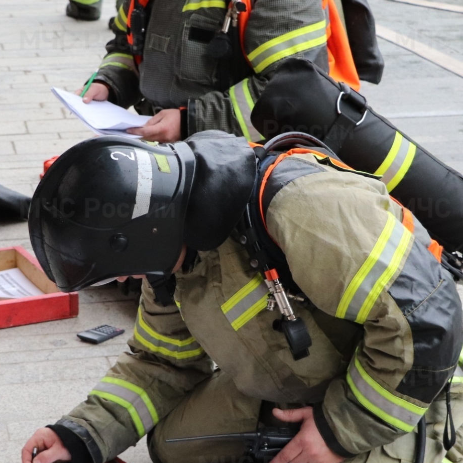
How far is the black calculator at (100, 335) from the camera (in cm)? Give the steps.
Edge pixels: (82, 341), (121, 328)
Physical span ≈ 16.5 cm
Span in the image = sqrt((121 - 82)^2 + (341 - 328)^2) = 41 px
Focal length ≈ 940 px
Depth = focal length * physical span / span in the image = 940 * 16.5 / 41 = 378.3 cm
